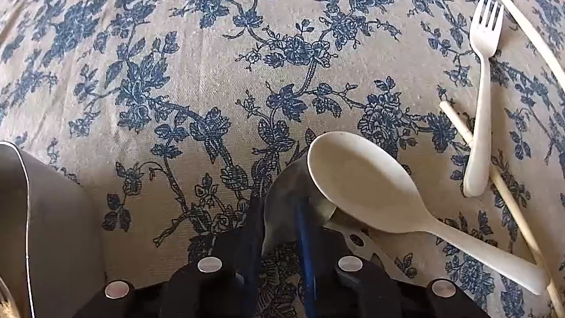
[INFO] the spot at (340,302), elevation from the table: 53 millimeters.
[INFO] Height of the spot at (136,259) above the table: 0 millimeters.
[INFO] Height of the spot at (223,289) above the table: 49 millimeters.
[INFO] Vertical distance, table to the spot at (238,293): 50 millimeters.
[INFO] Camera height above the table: 135 millimeters.
